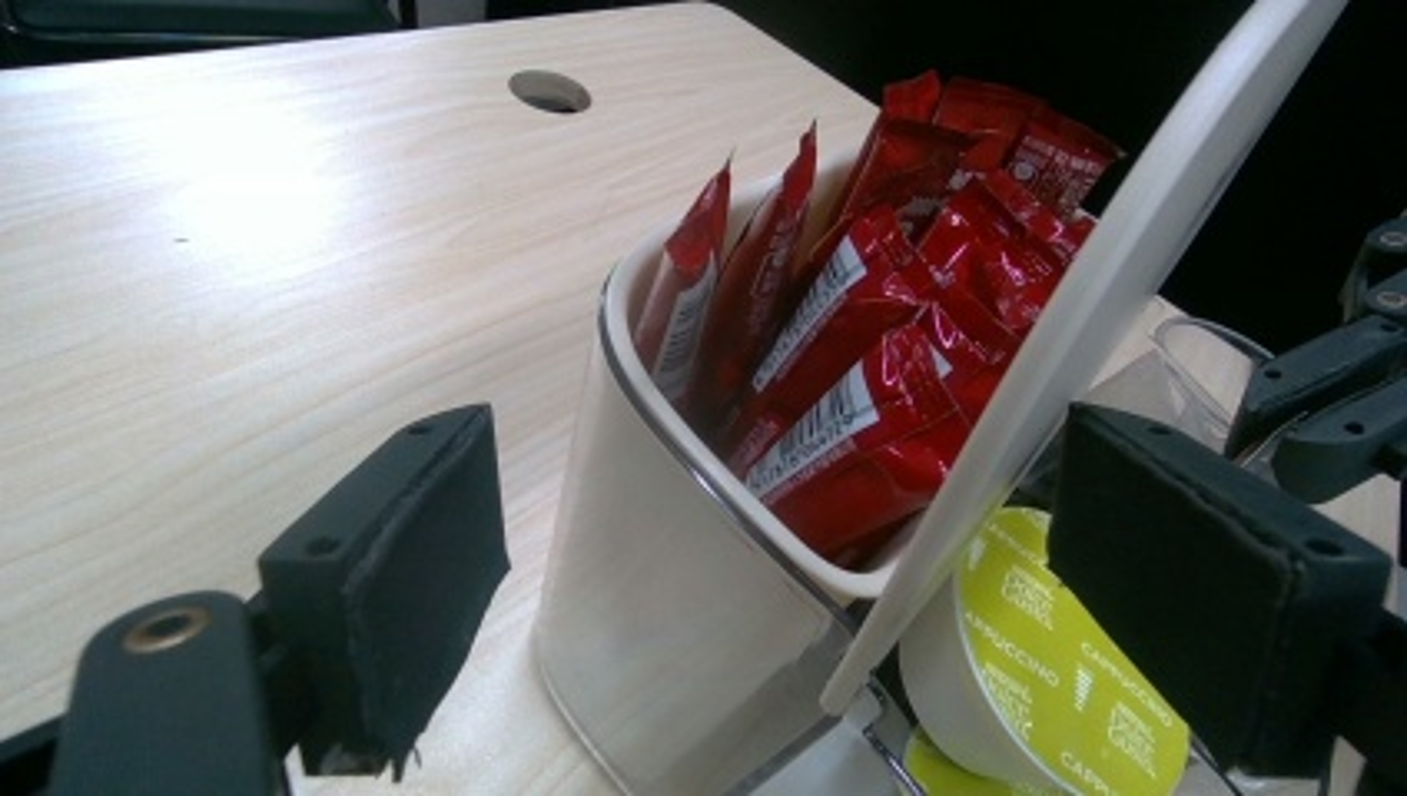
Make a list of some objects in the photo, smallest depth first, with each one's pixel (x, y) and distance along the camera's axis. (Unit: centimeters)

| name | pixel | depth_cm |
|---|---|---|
| red foil packet | [887, 436] | 10.8 |
| red foil packet | [668, 323] | 11.1 |
| red foil packet | [973, 349] | 12.5 |
| red foil packet | [861, 293] | 12.6 |
| red foil packet | [744, 313] | 13.9 |
| red foil packet | [993, 240] | 15.7 |
| red foil packet | [904, 160] | 16.1 |
| red foil packet | [917, 101] | 16.7 |
| red foil packet | [993, 117] | 18.1 |
| red foil packet | [1060, 157] | 18.6 |

